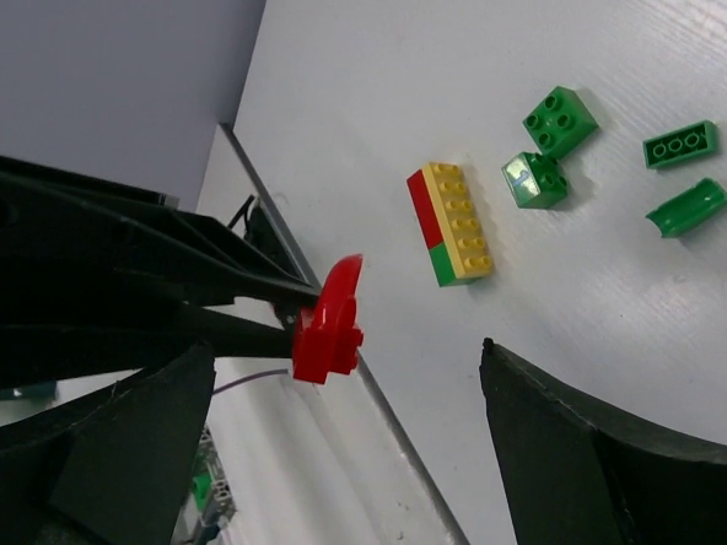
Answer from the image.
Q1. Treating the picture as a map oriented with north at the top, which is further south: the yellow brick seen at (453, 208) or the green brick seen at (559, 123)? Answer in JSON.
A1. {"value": "the yellow brick"}

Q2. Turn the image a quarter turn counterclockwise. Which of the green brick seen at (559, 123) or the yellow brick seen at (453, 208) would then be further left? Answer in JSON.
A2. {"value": "the green brick"}

